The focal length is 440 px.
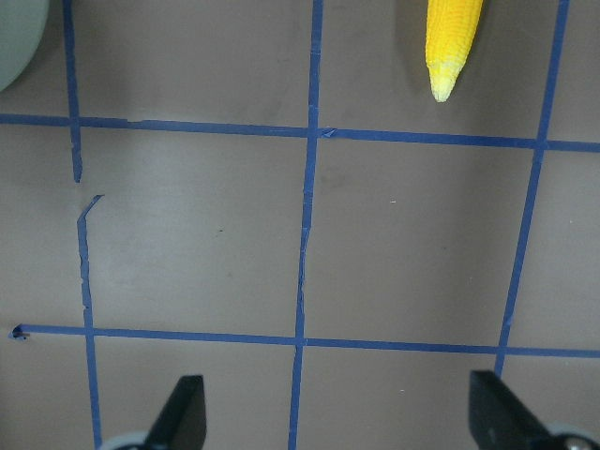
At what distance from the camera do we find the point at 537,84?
434 millimetres

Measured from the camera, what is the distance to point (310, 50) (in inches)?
16.76

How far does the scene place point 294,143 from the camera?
0.449 meters

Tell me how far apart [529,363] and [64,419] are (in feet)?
1.856

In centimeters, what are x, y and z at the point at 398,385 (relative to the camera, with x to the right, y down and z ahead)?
(11.7, 19.0, 52.0)

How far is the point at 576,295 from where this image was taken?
1.609ft

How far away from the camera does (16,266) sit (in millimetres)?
483

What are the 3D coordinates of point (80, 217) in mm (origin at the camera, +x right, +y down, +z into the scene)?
(-238, -10, 469)

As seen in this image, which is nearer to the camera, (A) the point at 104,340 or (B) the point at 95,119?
(B) the point at 95,119

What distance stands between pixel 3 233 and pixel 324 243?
352mm

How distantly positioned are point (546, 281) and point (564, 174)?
0.394 ft

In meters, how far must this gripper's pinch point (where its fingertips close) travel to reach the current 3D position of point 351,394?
0.393

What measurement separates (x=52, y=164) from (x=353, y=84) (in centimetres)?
32.2

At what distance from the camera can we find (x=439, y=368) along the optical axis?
514 millimetres

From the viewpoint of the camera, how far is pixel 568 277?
48.5cm

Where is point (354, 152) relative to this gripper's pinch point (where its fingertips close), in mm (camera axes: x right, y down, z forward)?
(43, -135, 291)

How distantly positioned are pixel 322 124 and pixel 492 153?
0.586 ft

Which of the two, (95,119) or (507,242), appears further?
(507,242)

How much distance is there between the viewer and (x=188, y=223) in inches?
18.52

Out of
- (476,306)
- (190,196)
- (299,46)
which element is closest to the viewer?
(299,46)

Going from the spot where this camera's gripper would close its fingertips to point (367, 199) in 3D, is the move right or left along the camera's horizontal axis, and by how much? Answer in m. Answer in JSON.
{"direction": "right", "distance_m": 0.059}

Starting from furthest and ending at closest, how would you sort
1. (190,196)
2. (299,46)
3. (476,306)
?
(476,306) → (190,196) → (299,46)

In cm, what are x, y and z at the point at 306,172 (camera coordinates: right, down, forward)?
(0.5, -5.6, 45.6)

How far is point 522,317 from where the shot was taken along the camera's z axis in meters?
0.497

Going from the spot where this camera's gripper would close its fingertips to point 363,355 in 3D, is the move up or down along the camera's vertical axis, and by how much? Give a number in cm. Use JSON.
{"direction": "down", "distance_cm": 9.4}

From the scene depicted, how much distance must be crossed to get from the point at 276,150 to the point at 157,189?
0.434ft
